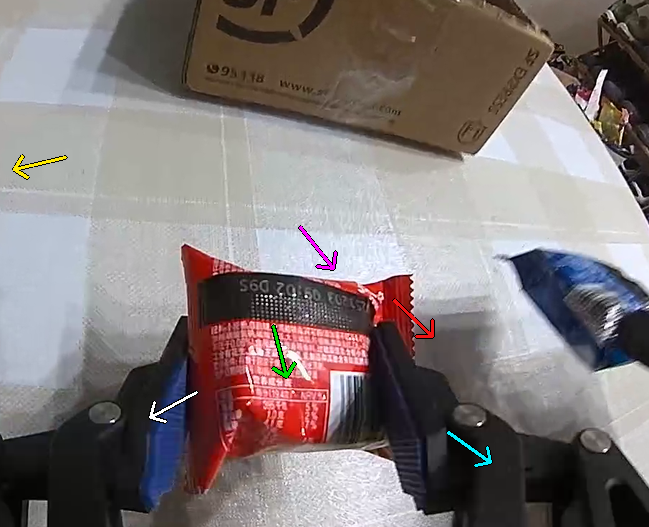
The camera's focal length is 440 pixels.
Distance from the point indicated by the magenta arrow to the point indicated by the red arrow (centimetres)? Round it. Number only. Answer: 6
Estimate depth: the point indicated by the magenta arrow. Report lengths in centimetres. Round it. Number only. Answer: 21
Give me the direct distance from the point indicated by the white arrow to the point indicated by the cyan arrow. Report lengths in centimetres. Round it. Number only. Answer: 6
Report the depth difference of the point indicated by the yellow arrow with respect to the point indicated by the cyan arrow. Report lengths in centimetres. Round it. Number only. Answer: 10
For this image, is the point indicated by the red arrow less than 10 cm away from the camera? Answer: no
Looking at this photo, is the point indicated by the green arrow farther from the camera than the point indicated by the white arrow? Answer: yes
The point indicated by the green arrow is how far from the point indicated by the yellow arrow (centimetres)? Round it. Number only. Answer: 17
